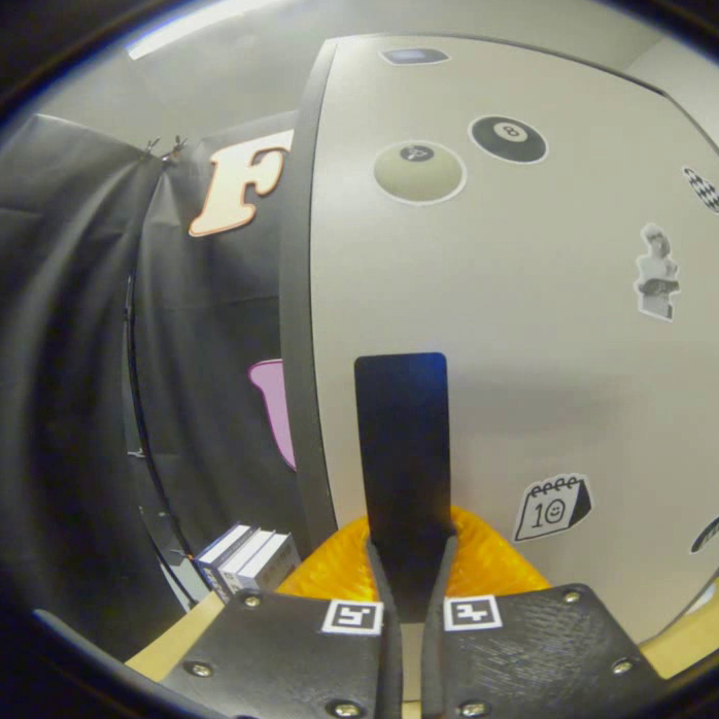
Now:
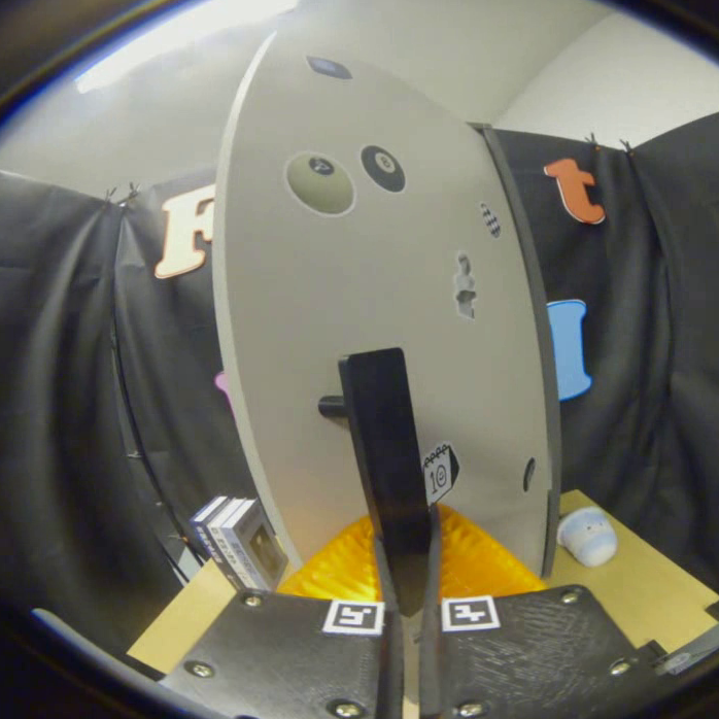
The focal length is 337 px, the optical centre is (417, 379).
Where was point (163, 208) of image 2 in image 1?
[210, 159]
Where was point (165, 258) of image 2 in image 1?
[204, 212]
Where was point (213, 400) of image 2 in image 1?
[244, 397]
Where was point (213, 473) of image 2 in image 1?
[233, 485]
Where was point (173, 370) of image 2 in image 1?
[197, 353]
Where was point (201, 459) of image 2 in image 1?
[219, 467]
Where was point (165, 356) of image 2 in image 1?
[188, 336]
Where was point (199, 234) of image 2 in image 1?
[251, 186]
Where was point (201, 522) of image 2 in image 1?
[211, 563]
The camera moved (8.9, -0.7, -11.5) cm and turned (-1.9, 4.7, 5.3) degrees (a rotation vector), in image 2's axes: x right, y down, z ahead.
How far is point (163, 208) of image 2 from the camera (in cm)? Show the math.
Match in image 1: (210, 159)
Lens distortion: too large to triangulate
Depth by eye ≈ 48.8 cm
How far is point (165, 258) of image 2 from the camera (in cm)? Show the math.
Match in image 1: (204, 212)
Lens distortion: too large to triangulate
Depth by eye ≈ 50.1 cm
